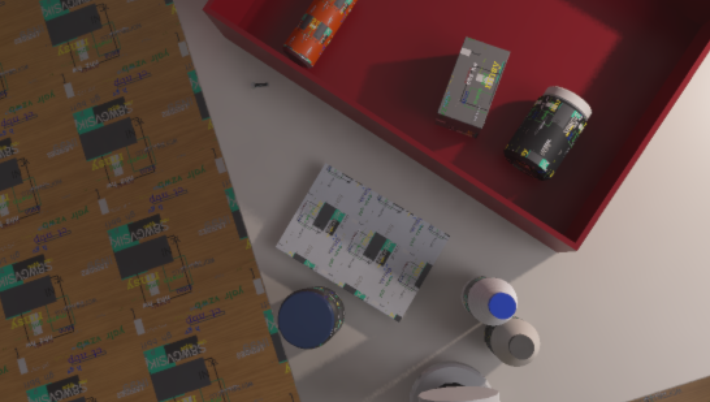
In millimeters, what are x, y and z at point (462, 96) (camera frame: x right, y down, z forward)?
(148, -143, 961)

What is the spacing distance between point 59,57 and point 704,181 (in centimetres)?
170.5

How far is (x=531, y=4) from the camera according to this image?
104.5cm

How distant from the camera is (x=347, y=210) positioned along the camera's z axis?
1.015m

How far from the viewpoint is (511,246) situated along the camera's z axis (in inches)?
40.07

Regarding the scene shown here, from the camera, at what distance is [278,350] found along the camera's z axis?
6.082ft

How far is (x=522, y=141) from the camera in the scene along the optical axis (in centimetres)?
96.0

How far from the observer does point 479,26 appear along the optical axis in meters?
1.048

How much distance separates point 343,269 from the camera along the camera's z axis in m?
1.008

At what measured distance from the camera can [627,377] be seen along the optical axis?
3.243 ft

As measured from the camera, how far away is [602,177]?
3.295 feet

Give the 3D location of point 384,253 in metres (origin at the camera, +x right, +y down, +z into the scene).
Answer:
(0.042, 0.076, 1.005)

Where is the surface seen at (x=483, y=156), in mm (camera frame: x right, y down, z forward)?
(189, -65, 1030)
